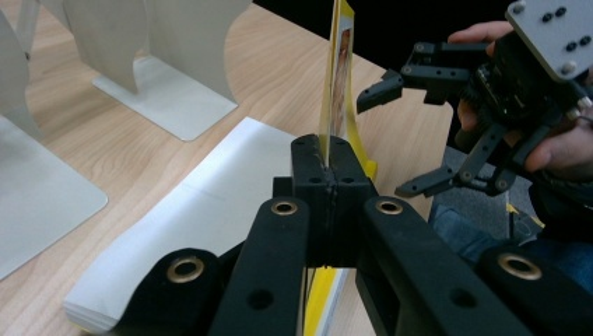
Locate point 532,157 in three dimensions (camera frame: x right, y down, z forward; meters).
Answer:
(0.158, -0.007, 0.202)

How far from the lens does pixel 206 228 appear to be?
24.7 cm

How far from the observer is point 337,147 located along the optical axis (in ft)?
0.396

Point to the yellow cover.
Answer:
[334,84]

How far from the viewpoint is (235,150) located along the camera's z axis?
310mm

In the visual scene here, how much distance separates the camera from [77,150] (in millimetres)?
263

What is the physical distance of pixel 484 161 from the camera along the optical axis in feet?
0.684

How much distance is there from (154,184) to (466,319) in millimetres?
262

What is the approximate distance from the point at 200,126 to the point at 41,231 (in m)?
0.159

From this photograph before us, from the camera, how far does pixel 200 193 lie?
266 mm

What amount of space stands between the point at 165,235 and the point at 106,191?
64mm

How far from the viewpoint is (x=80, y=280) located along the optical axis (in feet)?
0.656

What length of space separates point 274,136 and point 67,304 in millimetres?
226

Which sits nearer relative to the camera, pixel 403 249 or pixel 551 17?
pixel 403 249

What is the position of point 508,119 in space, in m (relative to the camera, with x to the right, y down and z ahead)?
(0.145, -0.033, 0.207)

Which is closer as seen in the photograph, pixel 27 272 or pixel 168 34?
pixel 27 272

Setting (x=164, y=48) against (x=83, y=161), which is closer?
(x=83, y=161)

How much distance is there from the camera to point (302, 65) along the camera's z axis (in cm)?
45.5
